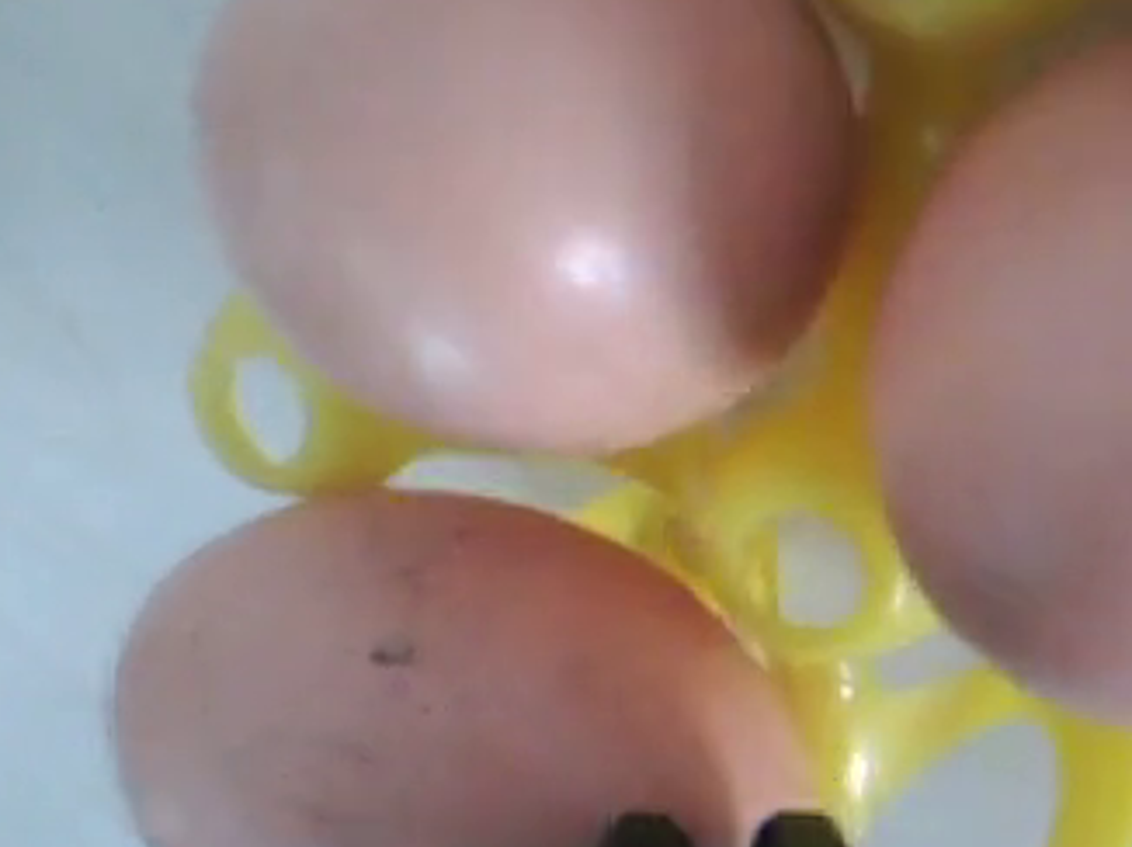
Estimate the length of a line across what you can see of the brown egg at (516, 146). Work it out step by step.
Real span ≈ 4.3 cm
Endpoints: (206, 58), (837, 238)
Apparent span = √((837 - 206)² + (238 - 58)²) = 656 px
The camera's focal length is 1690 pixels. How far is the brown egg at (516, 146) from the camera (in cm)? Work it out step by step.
Distance = focal length × real span / apparent span = 1690 × 4.3 / 656 = 11.1 cm
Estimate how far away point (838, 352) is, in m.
0.130
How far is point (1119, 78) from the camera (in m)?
0.102
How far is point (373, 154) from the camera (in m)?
0.102
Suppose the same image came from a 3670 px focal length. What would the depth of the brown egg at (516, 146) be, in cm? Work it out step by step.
Distance = focal length × real span / apparent span = 3670 × 4.3 / 656 = 24.1 cm
